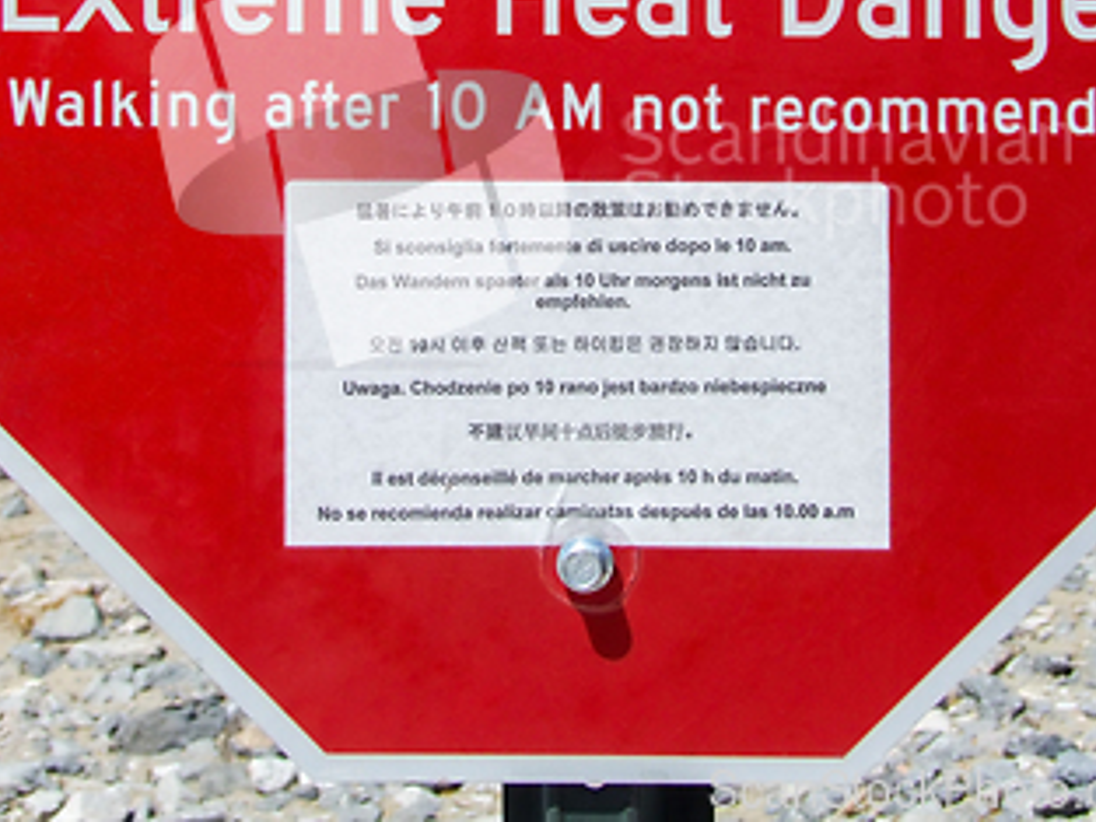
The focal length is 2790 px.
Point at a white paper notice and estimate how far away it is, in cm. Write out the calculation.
Pixel: (586, 362)
Edges: (292, 362), (887, 369)
Size in pixels = √((887 - 292)² + (369 - 362)²) = 595 px
Real size ≈ 21.2 cm
Distance from the camera = focal length · real size / size in pixels = 2790 · 21.2 / 595 = 99.4 cm
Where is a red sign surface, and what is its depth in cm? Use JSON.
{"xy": [590, 106], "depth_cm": 99.3}
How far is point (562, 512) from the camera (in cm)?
99.4
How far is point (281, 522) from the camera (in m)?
0.996
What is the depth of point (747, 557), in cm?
99.5
